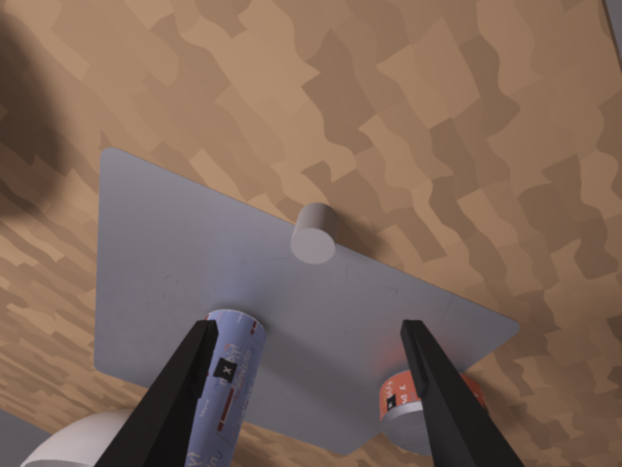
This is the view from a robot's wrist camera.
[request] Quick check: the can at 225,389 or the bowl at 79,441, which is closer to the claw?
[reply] the can
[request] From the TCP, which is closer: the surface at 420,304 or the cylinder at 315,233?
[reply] the cylinder at 315,233
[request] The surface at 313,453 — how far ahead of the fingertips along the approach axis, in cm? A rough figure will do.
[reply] 10 cm
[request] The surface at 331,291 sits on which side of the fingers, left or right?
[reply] right
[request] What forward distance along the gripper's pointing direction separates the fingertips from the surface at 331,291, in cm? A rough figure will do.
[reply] 9 cm
